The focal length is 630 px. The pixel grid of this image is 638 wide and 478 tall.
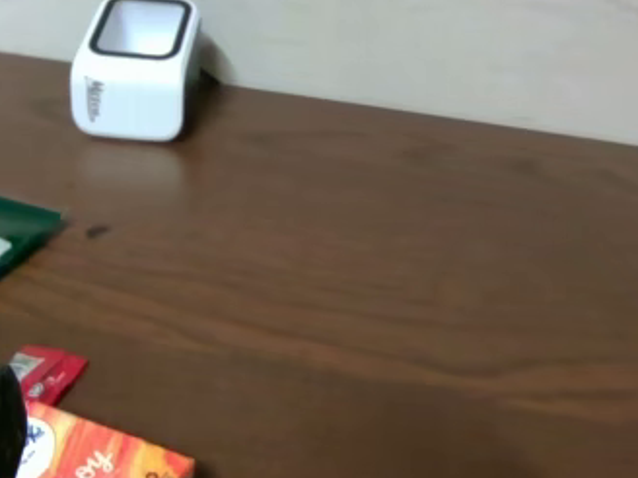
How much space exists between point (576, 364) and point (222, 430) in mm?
192

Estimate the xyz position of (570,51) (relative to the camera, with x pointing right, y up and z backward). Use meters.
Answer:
(0.224, 0.166, -0.543)

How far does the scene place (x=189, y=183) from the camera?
0.460 meters

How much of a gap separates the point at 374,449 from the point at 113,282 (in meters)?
0.175

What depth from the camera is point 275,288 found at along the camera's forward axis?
373mm

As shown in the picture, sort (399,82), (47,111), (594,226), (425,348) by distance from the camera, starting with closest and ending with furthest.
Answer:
1. (425,348)
2. (594,226)
3. (47,111)
4. (399,82)

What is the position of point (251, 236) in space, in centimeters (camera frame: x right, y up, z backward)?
(-4.4, 0.2, -41.5)

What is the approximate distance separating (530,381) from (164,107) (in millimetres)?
328

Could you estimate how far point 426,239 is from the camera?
42.8cm

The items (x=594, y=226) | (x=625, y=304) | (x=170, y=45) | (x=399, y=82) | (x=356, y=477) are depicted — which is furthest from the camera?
(x=399, y=82)

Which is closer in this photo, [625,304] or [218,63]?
[625,304]

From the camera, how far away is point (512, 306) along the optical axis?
0.380 m

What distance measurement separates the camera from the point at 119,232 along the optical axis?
1.326ft

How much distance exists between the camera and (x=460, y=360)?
33.8 cm

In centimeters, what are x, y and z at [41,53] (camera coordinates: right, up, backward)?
(-28.2, 19.0, -63.6)

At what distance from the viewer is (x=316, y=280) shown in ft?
1.255

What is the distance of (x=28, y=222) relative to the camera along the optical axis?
39.0cm

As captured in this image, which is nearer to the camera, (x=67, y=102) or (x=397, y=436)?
(x=397, y=436)

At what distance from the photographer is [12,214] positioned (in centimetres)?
39.4

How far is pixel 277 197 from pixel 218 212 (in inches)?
1.82

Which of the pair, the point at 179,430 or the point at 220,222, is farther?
the point at 220,222

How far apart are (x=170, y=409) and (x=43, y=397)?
56mm

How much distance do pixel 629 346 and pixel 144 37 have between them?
1.386 feet
